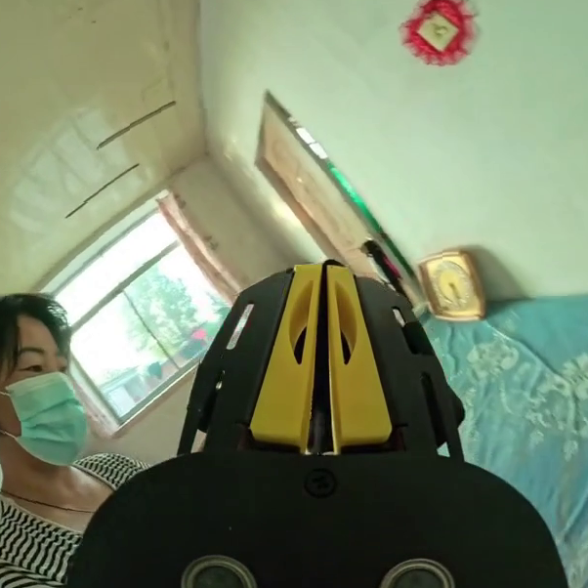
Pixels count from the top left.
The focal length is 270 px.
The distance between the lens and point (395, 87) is 36.2 inches.
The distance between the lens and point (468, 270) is 45.8 inches.
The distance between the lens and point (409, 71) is 31.8 inches.
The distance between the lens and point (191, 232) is 122.7 inches.
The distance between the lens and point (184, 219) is 119.4 inches.
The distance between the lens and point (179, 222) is 121.6 inches.
